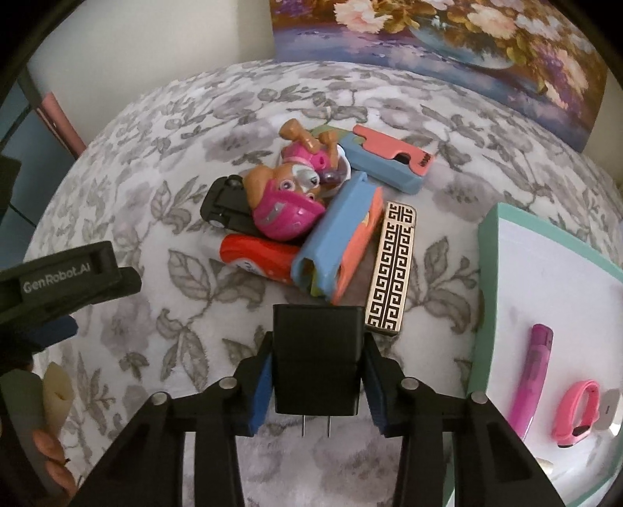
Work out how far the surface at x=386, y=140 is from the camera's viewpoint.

15.7 centimeters.

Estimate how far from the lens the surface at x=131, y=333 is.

14.0 centimeters.

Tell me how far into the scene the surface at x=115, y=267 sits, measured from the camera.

7.9 centimeters.

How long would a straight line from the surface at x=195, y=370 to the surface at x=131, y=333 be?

6.9 centimeters.

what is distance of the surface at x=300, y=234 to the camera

11.5 centimeters.

